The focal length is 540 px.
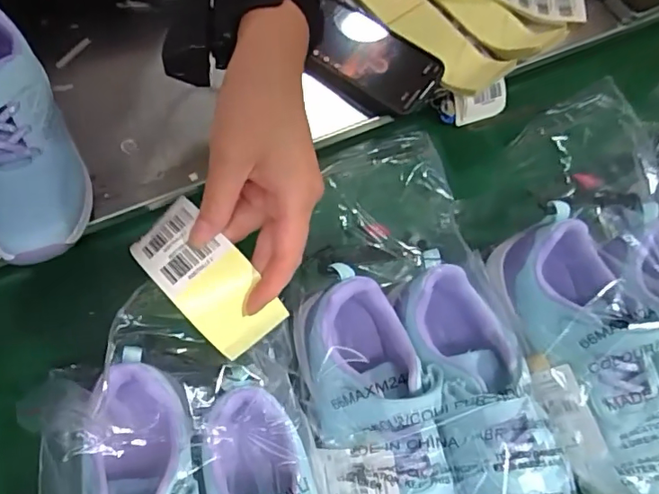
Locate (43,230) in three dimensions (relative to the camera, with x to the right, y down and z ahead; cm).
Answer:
(-22.6, -1.3, 40.3)

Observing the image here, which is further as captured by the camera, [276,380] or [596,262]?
[596,262]

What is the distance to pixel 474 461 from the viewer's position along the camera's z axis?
395 millimetres

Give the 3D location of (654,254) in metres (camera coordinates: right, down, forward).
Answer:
(0.261, 0.010, 0.476)

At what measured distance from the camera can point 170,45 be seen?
34.3 centimetres

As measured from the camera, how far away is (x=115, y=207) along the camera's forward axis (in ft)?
1.543

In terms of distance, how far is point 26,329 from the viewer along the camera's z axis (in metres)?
0.436

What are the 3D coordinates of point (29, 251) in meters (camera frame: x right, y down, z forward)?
(-0.235, 0.004, 0.396)

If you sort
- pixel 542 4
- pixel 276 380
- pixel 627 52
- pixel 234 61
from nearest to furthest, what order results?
1. pixel 234 61
2. pixel 276 380
3. pixel 542 4
4. pixel 627 52

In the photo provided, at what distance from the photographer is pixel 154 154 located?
19.69 inches

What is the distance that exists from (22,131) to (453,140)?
414 millimetres

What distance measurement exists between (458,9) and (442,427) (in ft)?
1.450

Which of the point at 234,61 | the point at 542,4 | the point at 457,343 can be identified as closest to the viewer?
the point at 234,61

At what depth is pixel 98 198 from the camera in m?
0.469

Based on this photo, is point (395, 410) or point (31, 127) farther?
point (31, 127)

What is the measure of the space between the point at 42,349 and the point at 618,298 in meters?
0.475

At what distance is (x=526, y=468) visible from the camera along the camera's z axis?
0.393 m

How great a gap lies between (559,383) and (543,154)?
20.6 cm

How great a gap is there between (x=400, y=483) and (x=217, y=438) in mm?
133

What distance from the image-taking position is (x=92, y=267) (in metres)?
0.470

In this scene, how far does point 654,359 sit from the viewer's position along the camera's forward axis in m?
0.450

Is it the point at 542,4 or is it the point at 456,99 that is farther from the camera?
the point at 542,4

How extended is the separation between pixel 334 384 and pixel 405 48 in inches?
13.96
